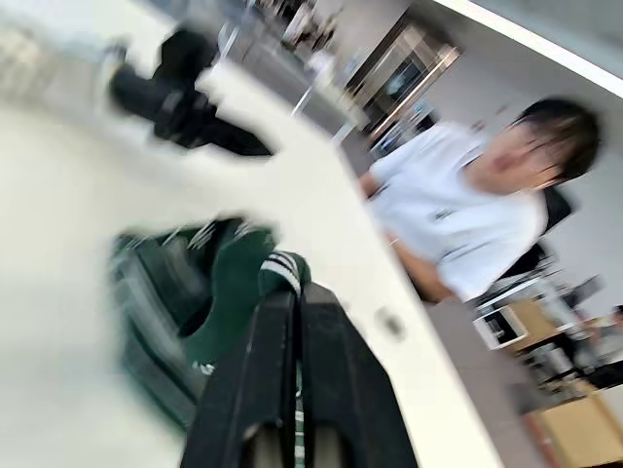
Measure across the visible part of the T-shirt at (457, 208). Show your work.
Actual span ≈ 48.6 cm
Edges: (396, 150), (514, 261)
Apparent span = sqrt((514 - 396)^2 + (261 - 150)^2) = 162 px
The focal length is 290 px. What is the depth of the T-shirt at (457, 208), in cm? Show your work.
Distance = focal length * actual span / apparent span = 290 * 48.6 / 162 = 87.0 cm
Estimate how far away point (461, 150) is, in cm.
87.9
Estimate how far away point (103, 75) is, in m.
0.281
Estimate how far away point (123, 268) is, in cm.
23.8
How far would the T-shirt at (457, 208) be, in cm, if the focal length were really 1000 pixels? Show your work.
Distance = focal length * actual span / apparent span = 1000 * 48.6 / 162 = 300.0 cm
